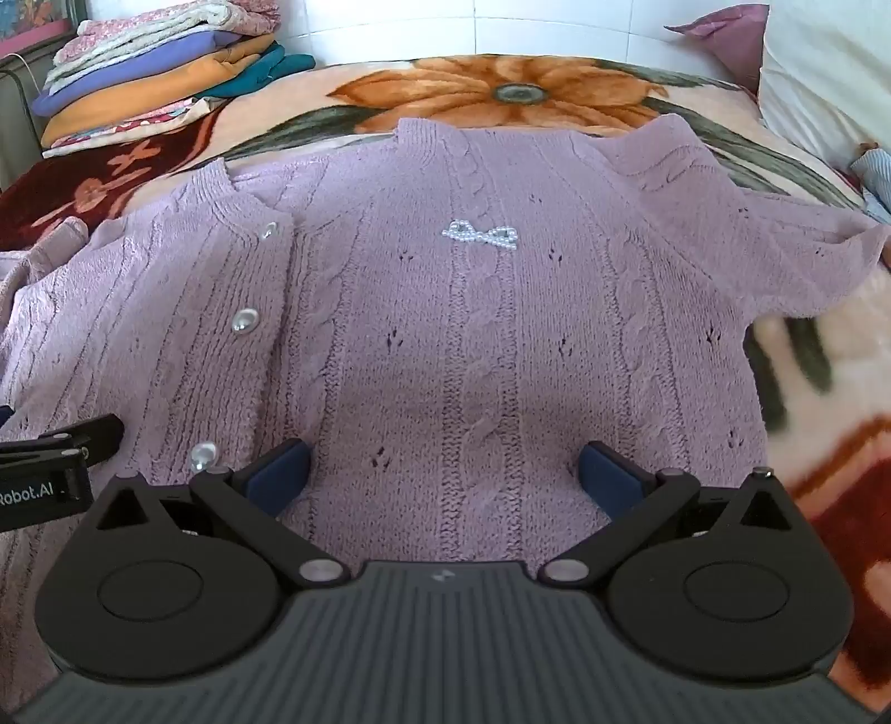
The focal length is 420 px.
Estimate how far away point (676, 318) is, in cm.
16.2
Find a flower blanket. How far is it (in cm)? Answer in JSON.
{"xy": [501, 90], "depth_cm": 49.3}
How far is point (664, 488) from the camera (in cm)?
7.9
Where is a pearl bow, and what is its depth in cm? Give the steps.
Location: (470, 234)
Edge pixels: (447, 227), (517, 239)
Size in pixels = sqrt((517 - 447)^2 + (239 - 227)^2) = 71 px
Real size ≈ 3.5 cm
Depth = focal length * real size / size in pixels = 420 * 3.5 / 71 = 20.7 cm
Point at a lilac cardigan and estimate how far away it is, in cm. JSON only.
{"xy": [473, 313], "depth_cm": 17.0}
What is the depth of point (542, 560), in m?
0.11
